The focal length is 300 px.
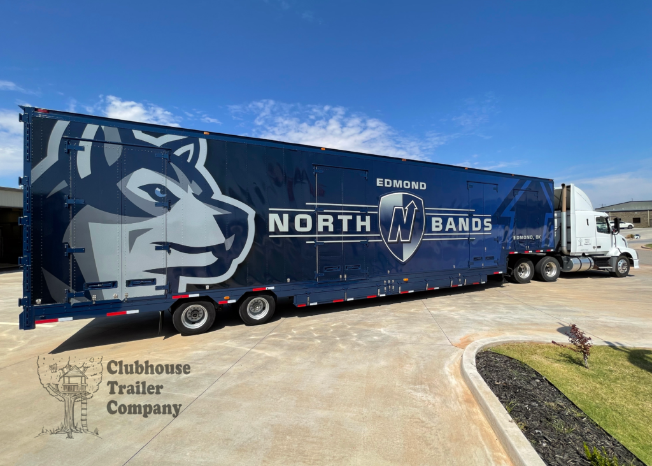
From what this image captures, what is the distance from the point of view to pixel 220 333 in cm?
683

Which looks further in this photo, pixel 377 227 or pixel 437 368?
pixel 377 227

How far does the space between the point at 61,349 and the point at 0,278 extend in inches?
713

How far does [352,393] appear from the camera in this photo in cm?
416

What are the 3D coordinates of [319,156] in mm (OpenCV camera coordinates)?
(-174, -1987, 7719)

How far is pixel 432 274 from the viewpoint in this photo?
9.45 meters

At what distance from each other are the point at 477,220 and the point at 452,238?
1389 mm

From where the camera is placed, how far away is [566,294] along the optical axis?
34.2 ft

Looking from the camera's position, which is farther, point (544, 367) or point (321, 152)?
point (321, 152)

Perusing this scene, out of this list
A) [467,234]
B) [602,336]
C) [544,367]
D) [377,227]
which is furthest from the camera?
[467,234]

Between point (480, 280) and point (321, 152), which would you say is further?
point (480, 280)

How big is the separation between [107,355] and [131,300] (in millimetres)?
1057

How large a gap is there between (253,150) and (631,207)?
9846 cm

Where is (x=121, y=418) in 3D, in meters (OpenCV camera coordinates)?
(-2.55, 2.32, 3.71)

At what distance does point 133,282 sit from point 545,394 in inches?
283

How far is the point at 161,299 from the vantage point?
6227 mm

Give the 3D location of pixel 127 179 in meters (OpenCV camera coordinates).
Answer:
(-3.97, -1.07, 5.93)

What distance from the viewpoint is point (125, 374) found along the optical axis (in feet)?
16.0

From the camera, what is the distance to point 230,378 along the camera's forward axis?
4648 millimetres

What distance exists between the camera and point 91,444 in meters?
3.25

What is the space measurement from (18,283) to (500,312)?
22032mm

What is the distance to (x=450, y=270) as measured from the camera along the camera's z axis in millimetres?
9828

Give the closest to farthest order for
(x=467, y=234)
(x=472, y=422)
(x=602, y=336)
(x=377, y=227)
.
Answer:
1. (x=472, y=422)
2. (x=602, y=336)
3. (x=377, y=227)
4. (x=467, y=234)
